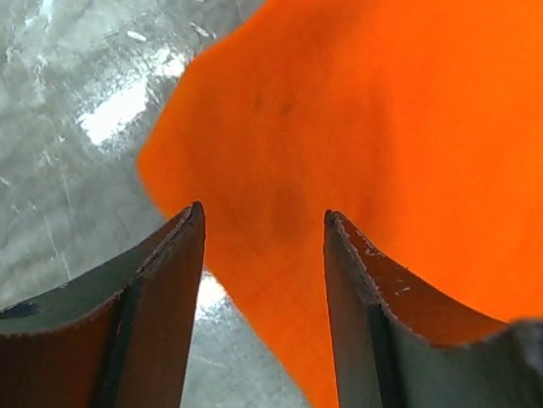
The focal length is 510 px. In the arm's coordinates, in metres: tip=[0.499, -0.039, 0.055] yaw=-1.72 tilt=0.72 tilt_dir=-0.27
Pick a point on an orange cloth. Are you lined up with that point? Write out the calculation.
Orange cloth: pixel (472, 77)
Going straight down, the gripper lands at: (256, 191)
Offset right in the picture ~ 0.078 m
Offset up in the picture ~ 0.042 m
Picture right, in the arm's axes = (cos(yaw), sin(yaw)) = (cos(-1.72), sin(-1.72)) = (-0.149, -0.989)
Picture up, in the arm's axes = (-sin(yaw), cos(yaw)) = (0.989, -0.149)
Move = offset right * picture right + offset up * picture up = 0.078 * (-0.149, -0.989) + 0.042 * (0.989, -0.149) = (0.030, -0.083) m
Target = tip + move = (0.499, -0.039) + (0.030, -0.083) = (0.529, -0.122) m
Distance to move = sqrt(0.030**2 + (-0.083)**2) = 0.088 m
Lined up (within 0.02 m)? 0.088 >= 0.02, so no
